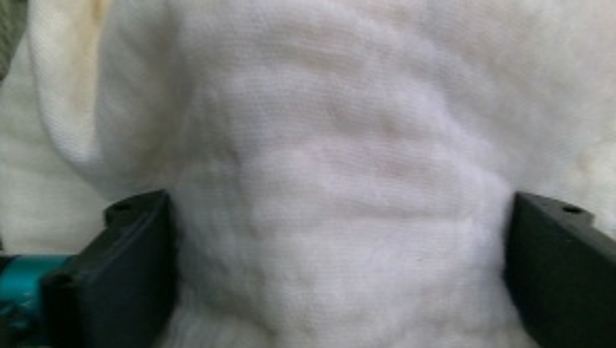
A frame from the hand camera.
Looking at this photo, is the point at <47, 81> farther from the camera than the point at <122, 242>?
Yes.
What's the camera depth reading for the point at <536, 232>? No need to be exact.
0.09 m.
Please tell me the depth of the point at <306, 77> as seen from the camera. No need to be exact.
0.08 m.
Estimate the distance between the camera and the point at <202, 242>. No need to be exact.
0.09 m.
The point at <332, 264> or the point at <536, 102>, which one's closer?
The point at <332, 264>.
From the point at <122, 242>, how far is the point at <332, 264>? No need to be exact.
0.04 m.
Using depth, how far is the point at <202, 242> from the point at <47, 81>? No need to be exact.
0.05 m.
